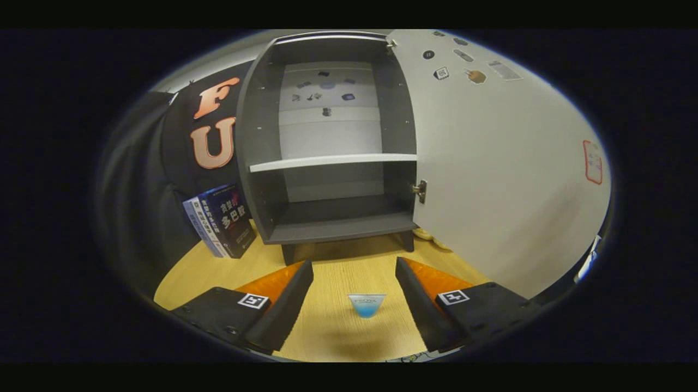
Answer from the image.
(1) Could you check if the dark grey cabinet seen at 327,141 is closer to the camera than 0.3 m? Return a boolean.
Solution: false
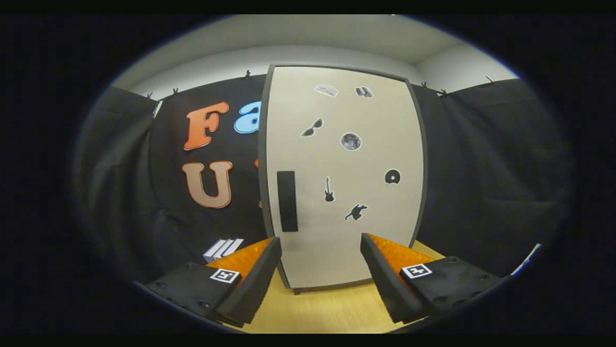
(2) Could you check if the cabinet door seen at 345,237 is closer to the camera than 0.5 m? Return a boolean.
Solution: true
